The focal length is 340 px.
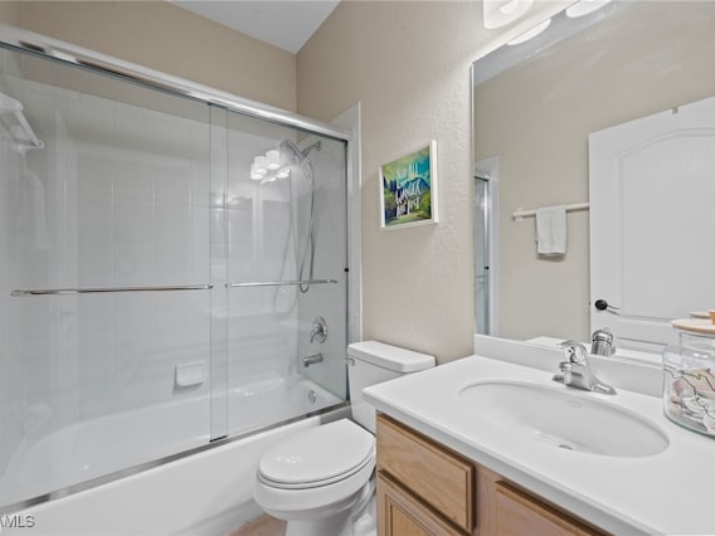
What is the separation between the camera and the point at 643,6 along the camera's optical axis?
2.83ft

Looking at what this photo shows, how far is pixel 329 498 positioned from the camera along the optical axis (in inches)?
42.5

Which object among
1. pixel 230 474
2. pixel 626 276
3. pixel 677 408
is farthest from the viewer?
pixel 230 474

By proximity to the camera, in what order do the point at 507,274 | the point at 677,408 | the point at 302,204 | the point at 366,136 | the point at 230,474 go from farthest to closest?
the point at 302,204 → the point at 366,136 → the point at 230,474 → the point at 507,274 → the point at 677,408

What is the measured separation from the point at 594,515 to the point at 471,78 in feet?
4.20

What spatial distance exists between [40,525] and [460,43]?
2.25m

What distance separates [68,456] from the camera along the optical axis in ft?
4.80

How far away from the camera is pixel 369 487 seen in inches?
50.8

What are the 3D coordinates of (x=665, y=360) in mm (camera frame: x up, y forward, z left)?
(-202, 759, -672)

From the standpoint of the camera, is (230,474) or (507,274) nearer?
(507,274)

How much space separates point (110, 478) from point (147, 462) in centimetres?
13

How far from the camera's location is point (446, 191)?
53.0 inches

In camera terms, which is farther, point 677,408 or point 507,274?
point 507,274

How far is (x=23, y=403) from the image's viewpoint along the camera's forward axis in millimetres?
1400

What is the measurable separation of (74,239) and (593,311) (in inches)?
87.0

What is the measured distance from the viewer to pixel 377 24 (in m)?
1.67

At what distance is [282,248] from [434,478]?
5.36 feet

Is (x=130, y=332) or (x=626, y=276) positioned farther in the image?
(x=130, y=332)

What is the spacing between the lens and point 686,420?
0.68m

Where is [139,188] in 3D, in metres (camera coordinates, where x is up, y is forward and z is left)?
(0.44, 1.86, 1.22)

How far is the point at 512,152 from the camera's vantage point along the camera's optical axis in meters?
1.16

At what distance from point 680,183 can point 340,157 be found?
1.47 meters

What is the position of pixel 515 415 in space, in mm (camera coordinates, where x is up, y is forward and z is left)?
(-408, 949, -434)
